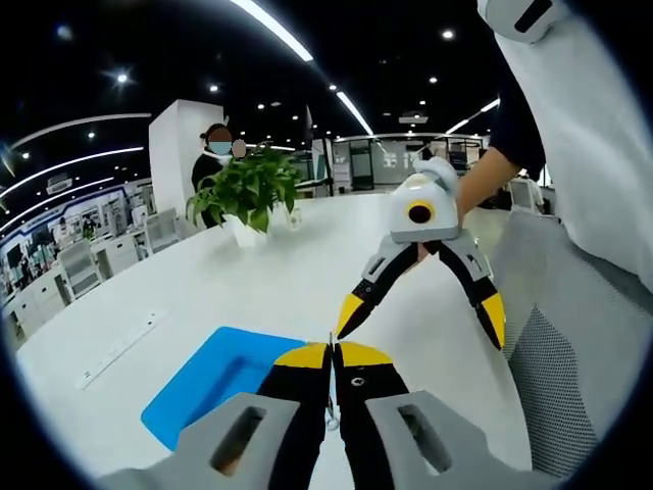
Determine the distance from the surface at (x=283, y=235) to the surface at (x=431, y=290).
Answer: roughly 23.6 in
Along the viewing direction, how far away is the surface at (x=431, y=290)?
Answer: roughly 13.8 in
Tell me how far into the scene the surface at (x=162, y=133) sits, measured from the camera.
Answer: roughly 89.7 in
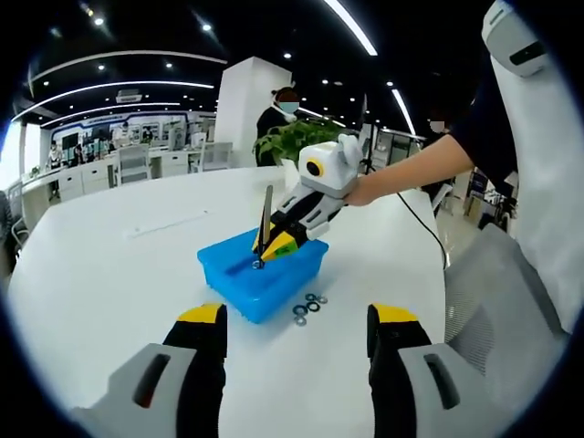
Determine the distance from the surface at (x=286, y=331) to the surface at (x=390, y=214).
Answer: roughly 24.7 in
Along the viewing direction, how far away is the surface at (x=196, y=99)?
Answer: roughly 177.4 in
Tell me how far into the scene the surface at (x=314, y=225) sits, measured from the camera.
Answer: roughly 9.8 in
